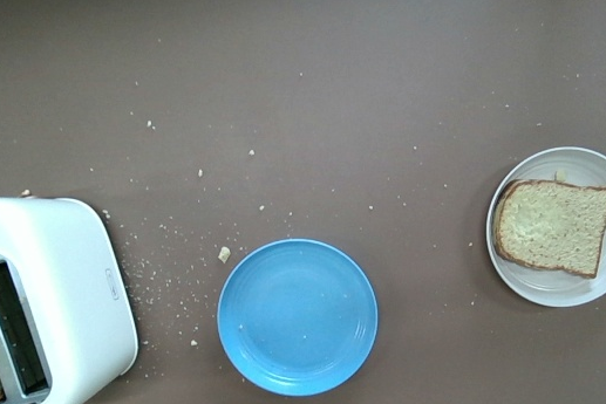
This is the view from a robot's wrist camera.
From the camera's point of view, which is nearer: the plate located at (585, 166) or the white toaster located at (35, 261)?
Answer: The white toaster
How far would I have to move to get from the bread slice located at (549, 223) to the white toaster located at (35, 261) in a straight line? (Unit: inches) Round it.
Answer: Approximately 22 in
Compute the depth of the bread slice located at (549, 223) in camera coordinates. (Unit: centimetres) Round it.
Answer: Approximately 56 cm
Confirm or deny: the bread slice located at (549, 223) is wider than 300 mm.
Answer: Nope
